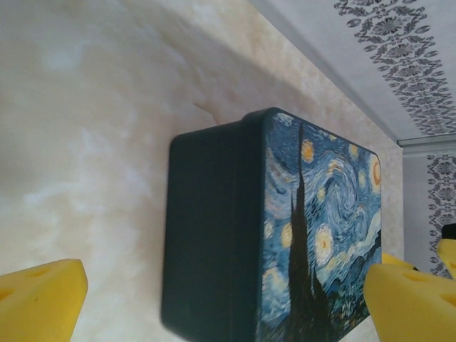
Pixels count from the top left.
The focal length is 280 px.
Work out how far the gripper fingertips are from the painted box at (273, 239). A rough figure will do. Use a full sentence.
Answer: The Euclidean distance from the gripper fingertips to the painted box at (273, 239) is 4 centimetres.
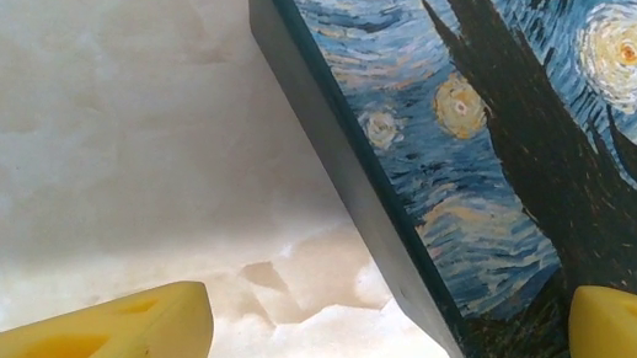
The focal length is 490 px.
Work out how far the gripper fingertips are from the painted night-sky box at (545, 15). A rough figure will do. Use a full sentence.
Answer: The Euclidean distance from the gripper fingertips to the painted night-sky box at (545, 15) is 7 centimetres.
